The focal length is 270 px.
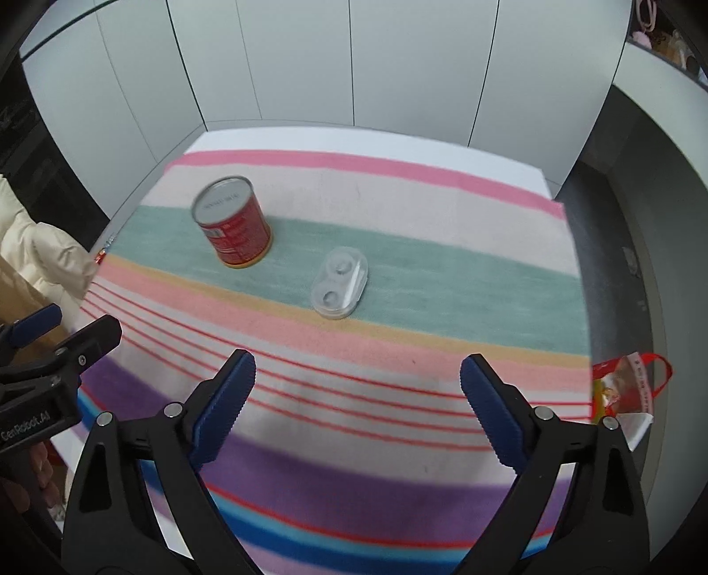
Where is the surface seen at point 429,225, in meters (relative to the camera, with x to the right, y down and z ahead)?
(0.070, -0.051, 0.249)

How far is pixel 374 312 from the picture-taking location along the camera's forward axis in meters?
0.21

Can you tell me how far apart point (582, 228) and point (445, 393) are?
115.2cm

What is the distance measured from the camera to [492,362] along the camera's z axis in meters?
0.18

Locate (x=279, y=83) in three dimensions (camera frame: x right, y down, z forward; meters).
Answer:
(-0.321, -0.826, 0.901)

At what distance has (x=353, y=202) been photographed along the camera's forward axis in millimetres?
265

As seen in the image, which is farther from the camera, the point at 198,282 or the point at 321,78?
the point at 321,78

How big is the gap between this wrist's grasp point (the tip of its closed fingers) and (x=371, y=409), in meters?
0.07

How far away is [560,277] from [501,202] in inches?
4.14

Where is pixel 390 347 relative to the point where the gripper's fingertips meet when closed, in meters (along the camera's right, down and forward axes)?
(0.025, 0.014, 0.064)

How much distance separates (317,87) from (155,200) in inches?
35.29

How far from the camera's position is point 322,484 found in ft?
0.47

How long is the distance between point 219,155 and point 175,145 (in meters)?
1.18

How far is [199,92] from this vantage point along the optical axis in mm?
998

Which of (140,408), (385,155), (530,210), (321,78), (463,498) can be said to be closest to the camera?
(463,498)

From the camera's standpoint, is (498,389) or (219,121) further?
(219,121)

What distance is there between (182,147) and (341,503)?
5.222 ft

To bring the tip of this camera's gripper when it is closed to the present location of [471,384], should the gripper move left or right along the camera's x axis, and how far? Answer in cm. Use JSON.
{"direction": "right", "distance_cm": 4.7}

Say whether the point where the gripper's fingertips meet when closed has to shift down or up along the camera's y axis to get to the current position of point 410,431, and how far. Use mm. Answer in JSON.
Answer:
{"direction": "down", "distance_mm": 67}

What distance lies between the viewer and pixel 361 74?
793 mm

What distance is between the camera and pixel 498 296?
210mm

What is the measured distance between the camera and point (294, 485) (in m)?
0.14

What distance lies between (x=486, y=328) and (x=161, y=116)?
1511 millimetres

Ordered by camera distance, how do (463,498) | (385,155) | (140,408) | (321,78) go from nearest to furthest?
(463,498) < (140,408) < (385,155) < (321,78)

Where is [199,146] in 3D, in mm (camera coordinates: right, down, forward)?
(-253, -215, 351)

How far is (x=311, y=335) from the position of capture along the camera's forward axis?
19.9cm
